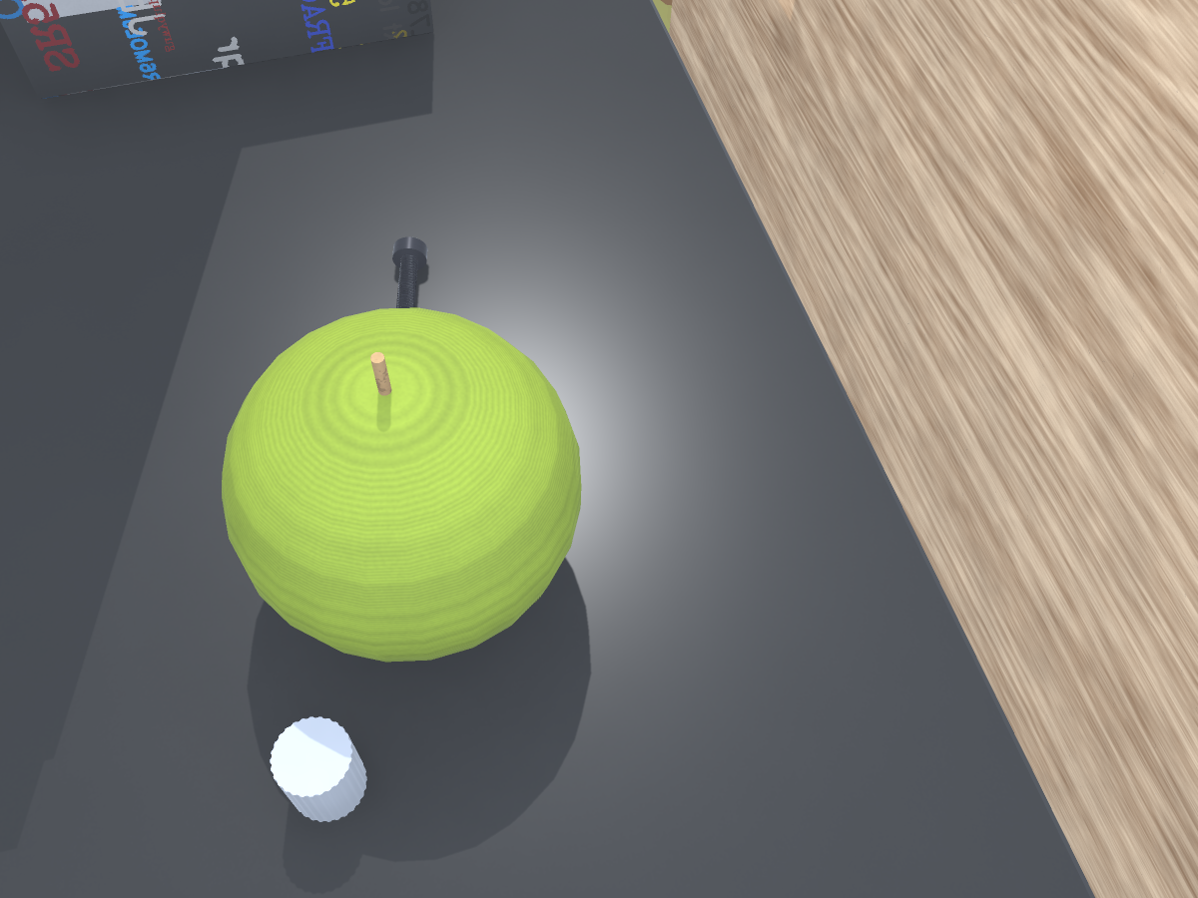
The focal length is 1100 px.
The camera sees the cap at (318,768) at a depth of 0.22m.
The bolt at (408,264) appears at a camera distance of 0.31m.
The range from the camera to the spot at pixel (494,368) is 0.22m.
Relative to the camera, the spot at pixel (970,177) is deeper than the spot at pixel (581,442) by 0.58m.
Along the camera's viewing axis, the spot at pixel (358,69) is 0.36m out.
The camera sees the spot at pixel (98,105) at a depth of 0.35m.
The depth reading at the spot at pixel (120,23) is 0.33m.
